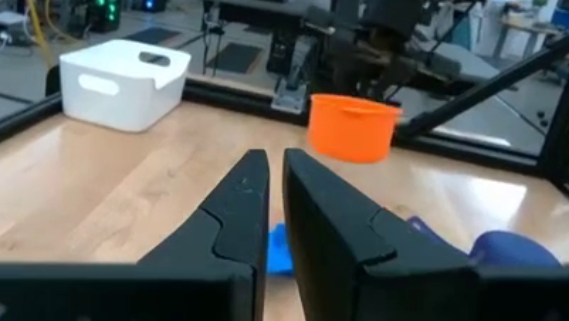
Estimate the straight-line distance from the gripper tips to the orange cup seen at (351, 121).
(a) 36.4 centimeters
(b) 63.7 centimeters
a
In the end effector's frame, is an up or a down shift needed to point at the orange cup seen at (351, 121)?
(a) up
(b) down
b
